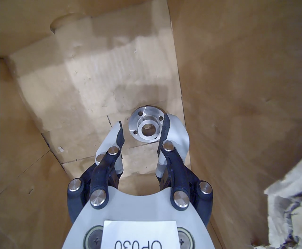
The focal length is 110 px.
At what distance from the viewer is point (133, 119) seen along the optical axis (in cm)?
52.2

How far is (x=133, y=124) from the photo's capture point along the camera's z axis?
531 mm
